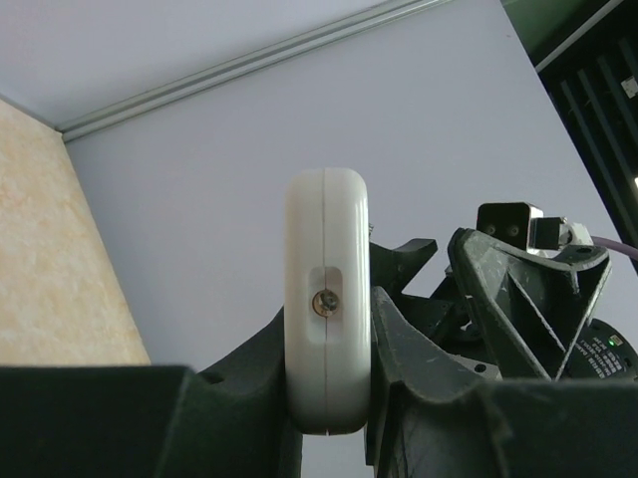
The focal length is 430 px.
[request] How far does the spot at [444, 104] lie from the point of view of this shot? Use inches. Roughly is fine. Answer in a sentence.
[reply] It's about 35 inches away.
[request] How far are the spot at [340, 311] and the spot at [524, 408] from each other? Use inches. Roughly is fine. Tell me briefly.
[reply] Best guess: 2 inches.
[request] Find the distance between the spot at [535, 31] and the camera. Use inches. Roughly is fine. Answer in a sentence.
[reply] It's 80 inches away.
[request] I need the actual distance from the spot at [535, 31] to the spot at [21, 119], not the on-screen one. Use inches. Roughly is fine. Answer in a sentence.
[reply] I'd say 86 inches.
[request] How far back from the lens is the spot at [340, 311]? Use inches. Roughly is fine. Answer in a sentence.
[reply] It's about 3 inches away.
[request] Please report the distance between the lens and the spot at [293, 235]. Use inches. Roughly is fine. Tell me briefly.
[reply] Depth: 3 inches.
